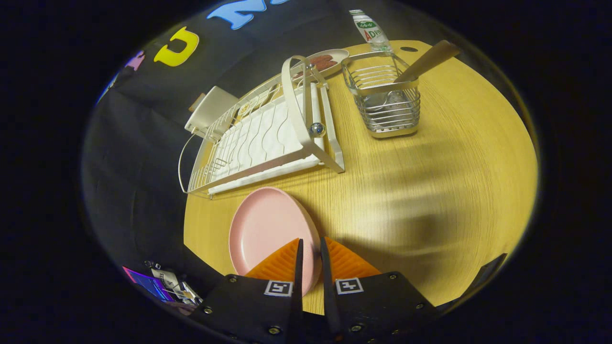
point-to-point distance the point at 361,158–the dish rack seen at 268,138 = 8.3 inches.
measured depth of the dish rack seen at 268,138 = 12.6 inches.
the worktop seen at 431,191 depth from viewpoint = 5.3 inches.
the point at 379,239 depth (from camera) = 5.8 inches.
